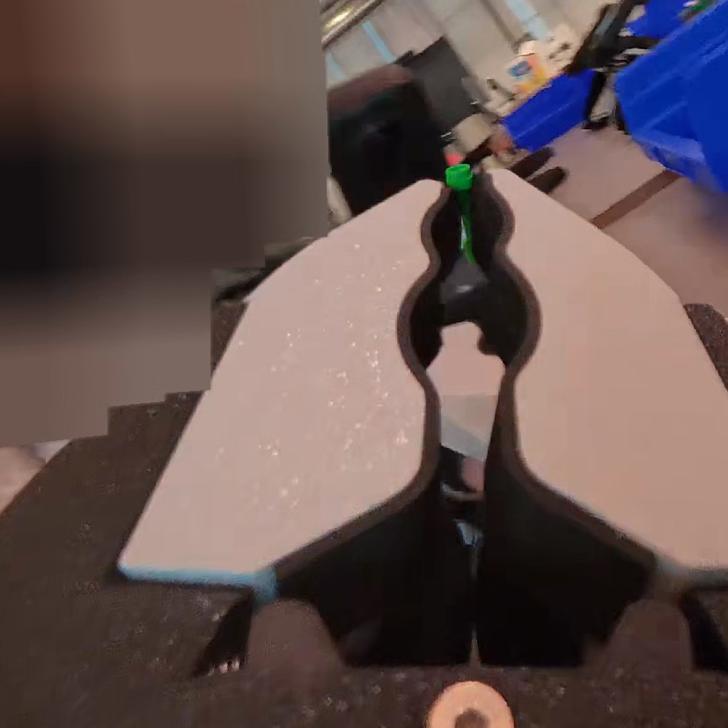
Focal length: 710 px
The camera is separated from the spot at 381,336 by 9 centimeters.
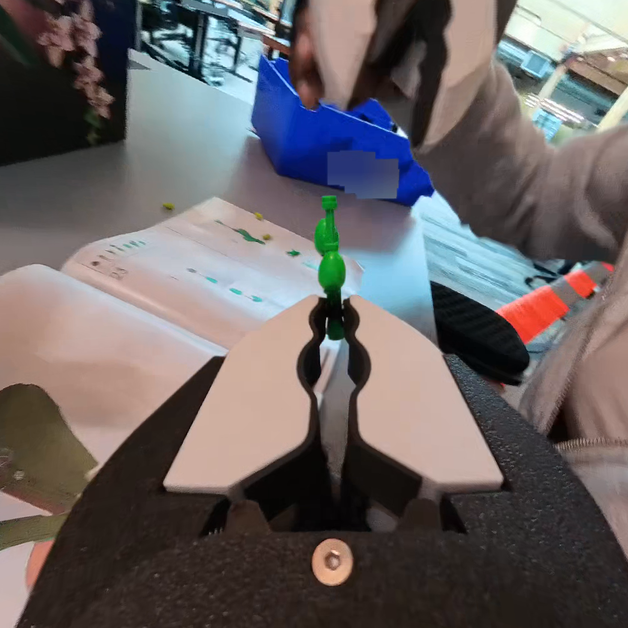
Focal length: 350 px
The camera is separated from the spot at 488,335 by 44 centimeters.
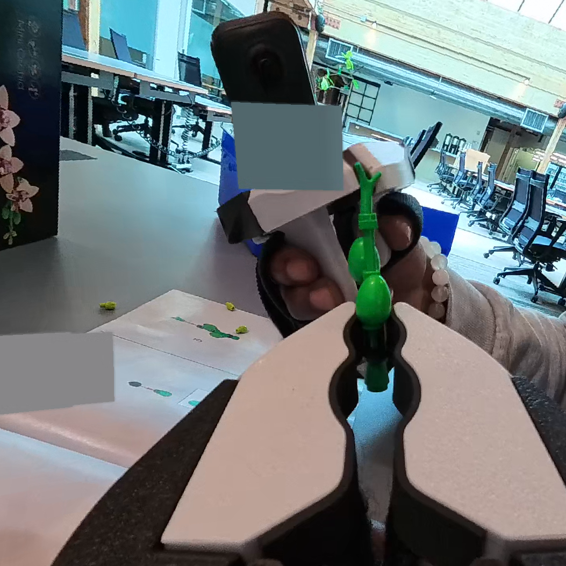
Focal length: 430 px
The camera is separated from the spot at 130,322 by 33 centimeters.
